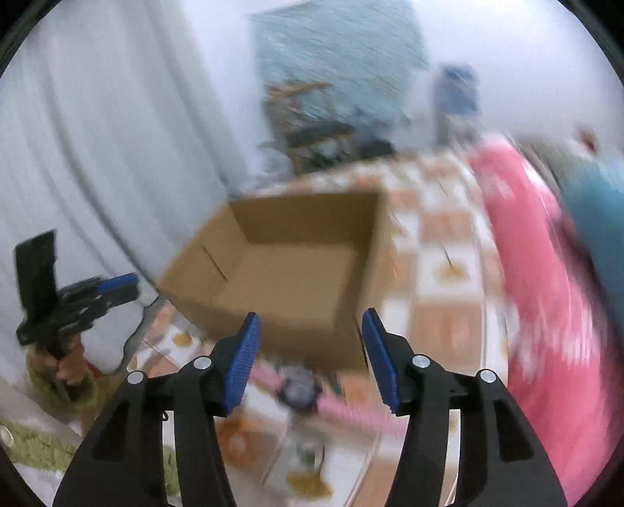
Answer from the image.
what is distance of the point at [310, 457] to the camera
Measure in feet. 0.7 feet
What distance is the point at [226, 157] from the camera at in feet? 5.4 feet
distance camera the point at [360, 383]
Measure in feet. 0.8 feet
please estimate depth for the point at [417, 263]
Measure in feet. 1.1 feet
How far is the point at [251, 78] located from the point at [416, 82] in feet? 4.2 feet
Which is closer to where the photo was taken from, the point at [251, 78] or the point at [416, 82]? the point at [416, 82]
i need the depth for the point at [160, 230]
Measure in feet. 4.0 feet
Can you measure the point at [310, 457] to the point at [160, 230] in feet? 4.7 feet
